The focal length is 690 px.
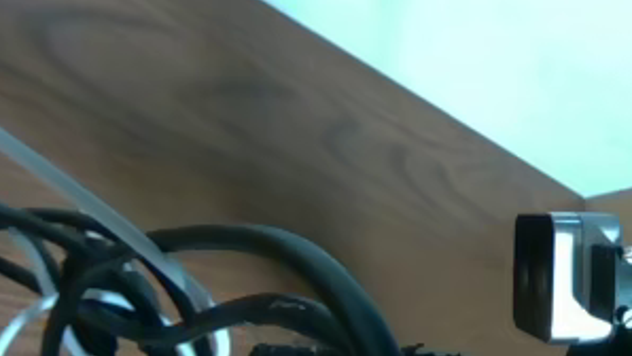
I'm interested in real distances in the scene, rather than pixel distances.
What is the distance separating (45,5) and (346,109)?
263 mm

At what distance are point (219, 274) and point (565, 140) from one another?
50.6cm

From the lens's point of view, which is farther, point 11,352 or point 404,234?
point 404,234

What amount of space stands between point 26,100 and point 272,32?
215mm

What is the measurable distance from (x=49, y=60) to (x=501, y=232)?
52.8 cm

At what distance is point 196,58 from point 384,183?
0.215 metres

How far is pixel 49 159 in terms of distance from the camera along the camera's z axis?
0.428 metres

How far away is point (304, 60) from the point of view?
605 mm

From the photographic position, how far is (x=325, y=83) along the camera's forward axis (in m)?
0.619

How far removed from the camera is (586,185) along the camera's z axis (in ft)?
3.134

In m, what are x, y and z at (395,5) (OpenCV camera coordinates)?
(0.068, -0.142, 0.579)

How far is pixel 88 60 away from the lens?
0.459 metres

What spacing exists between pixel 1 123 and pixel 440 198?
42.4 centimetres

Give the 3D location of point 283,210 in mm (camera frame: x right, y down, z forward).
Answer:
(-23, 26, 550)

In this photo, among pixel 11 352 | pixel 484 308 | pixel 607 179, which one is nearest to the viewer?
pixel 11 352

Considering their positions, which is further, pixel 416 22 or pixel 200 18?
pixel 416 22

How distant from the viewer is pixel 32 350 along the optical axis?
0.395 m

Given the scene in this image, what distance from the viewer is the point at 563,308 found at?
197mm

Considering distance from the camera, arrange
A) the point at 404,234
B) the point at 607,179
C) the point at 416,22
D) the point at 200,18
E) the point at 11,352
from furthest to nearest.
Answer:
1. the point at 607,179
2. the point at 404,234
3. the point at 416,22
4. the point at 200,18
5. the point at 11,352

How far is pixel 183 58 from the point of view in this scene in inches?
20.23

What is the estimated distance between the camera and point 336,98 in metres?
0.624

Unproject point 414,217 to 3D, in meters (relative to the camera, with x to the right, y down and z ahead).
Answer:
(0.098, 0.038, 0.673)
